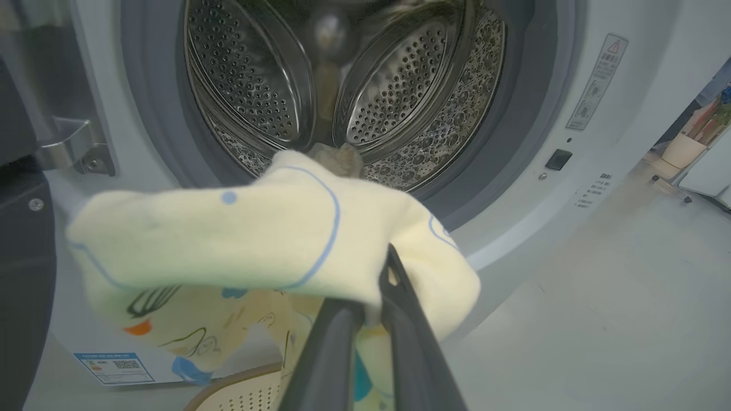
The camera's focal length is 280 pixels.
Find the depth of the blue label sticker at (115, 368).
The distance from the camera to the blue label sticker at (115, 368) comes out to 11.6 inches.
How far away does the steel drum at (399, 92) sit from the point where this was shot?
Seen from the camera, the steel drum at (399, 92) lies at a depth of 17.7 inches.
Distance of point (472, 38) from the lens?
Point (472, 38) lies at roughly 15.9 inches from the camera.
